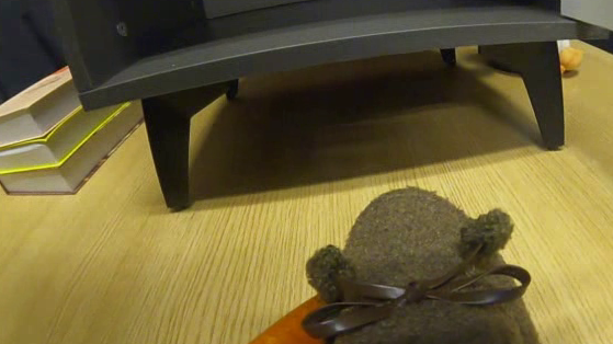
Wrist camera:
Is the camera closer to the wooden floor near x=94, y=287 than to pixel x=49, y=201?
Answer: Yes.
Where along the depth axis is pixel x=123, y=99, counting from the camera? [mm]
Answer: 198 mm.
Checking: how far is the dark shoe cabinet near x=313, y=39 from my camera right now? [mm]
Answer: 189 mm.
What distance separates pixel x=271, y=264 from the camera? [mm]
Answer: 205 mm.
What's the distance from my viewpoint to pixel x=121, y=66? [mm]
Answer: 221 mm.
please estimate depth for pixel x=388, y=99
[mm]
Answer: 362 mm.
